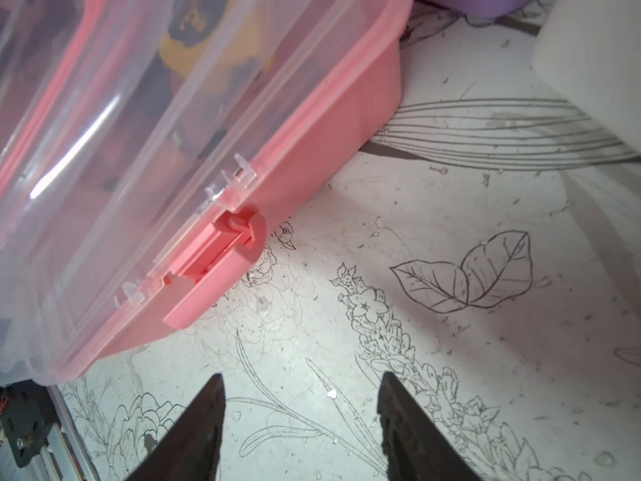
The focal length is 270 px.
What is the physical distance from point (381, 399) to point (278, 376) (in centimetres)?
10.1

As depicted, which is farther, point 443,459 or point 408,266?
point 408,266

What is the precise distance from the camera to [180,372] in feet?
0.68

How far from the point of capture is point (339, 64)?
93 mm

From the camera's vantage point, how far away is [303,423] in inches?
6.76

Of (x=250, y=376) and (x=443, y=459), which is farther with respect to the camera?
(x=250, y=376)

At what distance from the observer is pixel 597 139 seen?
0.439 feet

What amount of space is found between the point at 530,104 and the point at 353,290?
0.421 ft

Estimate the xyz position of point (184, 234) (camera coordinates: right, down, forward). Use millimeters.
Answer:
(-56, -2, 106)

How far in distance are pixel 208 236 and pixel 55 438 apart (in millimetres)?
331

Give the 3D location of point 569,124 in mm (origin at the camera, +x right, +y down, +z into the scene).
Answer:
(119, -52, 137)

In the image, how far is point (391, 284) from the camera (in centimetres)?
16.0

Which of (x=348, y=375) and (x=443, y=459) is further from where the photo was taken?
(x=348, y=375)

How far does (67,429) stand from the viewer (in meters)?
0.25

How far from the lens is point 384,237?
0.16 metres

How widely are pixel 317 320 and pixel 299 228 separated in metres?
0.06

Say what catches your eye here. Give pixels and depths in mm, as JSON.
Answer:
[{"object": "pink latch", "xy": [221, 266], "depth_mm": 102}]

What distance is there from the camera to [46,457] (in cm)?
26.1
